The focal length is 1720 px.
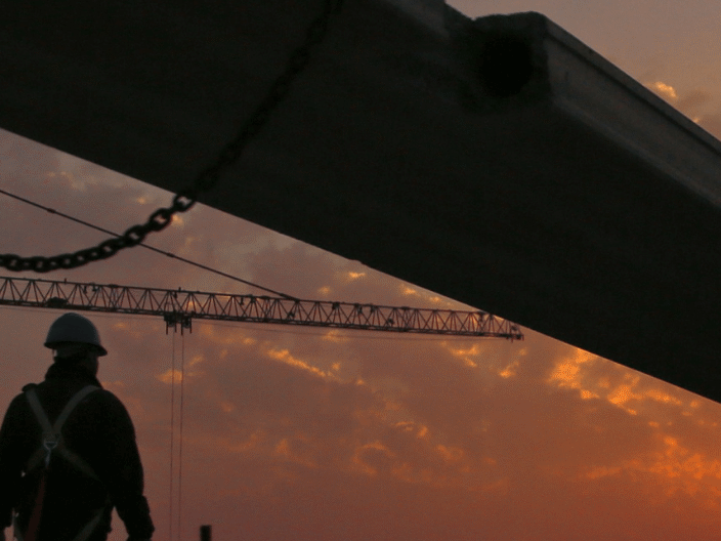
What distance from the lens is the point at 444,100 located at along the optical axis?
774 centimetres

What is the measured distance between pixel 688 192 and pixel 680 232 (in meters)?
0.54

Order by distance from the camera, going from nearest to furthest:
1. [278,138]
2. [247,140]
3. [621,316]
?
[247,140] < [278,138] < [621,316]

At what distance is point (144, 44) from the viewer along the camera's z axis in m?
7.36

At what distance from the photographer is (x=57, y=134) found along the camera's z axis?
325 inches

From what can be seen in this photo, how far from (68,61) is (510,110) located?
1.87 meters

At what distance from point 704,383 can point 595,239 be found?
316 cm

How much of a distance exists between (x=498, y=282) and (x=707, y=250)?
1398 millimetres

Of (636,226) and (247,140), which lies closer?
(247,140)

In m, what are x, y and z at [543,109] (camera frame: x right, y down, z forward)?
(0.82, -0.72, 7.68)

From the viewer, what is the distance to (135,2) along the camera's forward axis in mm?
6989

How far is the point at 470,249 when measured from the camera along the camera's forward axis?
9600 millimetres

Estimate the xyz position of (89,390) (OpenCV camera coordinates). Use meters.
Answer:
(-1.36, 0.62, 9.17)

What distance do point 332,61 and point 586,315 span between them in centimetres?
364

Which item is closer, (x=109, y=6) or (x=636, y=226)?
(x=109, y=6)

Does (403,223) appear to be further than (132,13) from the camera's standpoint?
Yes

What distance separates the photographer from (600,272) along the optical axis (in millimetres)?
9772

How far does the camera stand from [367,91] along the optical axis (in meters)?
7.73

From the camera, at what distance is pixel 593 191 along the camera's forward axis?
28.2ft

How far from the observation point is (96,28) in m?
7.24

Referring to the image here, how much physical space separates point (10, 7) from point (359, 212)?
8.49ft

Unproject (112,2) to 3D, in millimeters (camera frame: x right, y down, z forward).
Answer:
(-940, -1036, 7013)

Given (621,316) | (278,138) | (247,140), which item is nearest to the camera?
(247,140)
